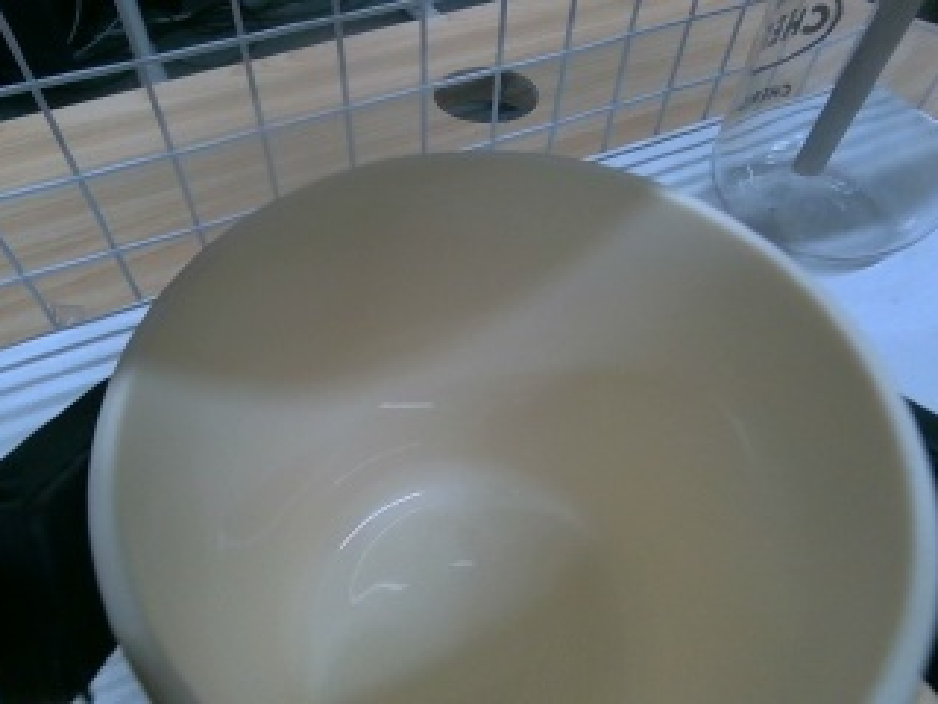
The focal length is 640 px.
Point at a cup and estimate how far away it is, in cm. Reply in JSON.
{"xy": [511, 441], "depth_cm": 11.7}
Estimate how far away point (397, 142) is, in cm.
27.0
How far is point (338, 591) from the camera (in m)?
0.106
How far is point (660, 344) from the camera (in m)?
0.095
